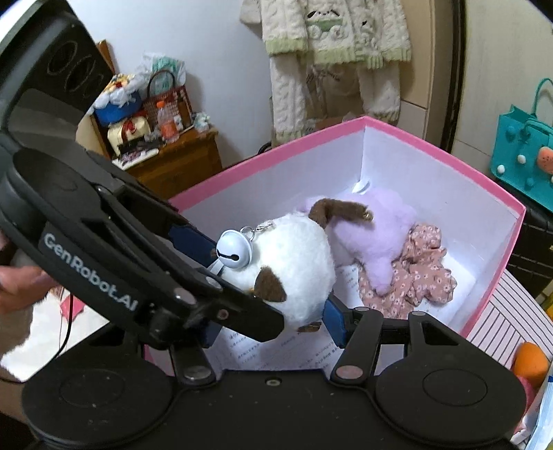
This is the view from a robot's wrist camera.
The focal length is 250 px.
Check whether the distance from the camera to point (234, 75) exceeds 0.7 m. yes
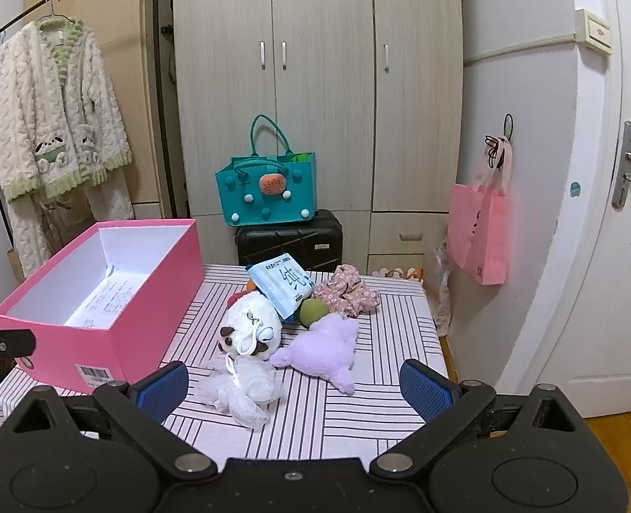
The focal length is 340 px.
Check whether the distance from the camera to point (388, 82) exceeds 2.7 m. no
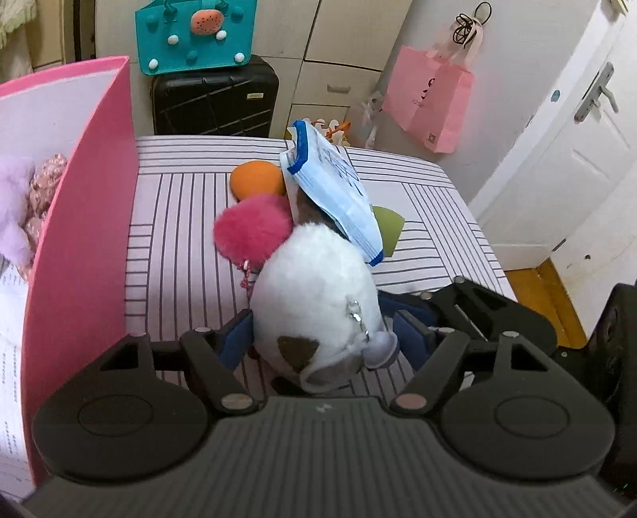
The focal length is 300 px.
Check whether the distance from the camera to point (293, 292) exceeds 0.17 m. no
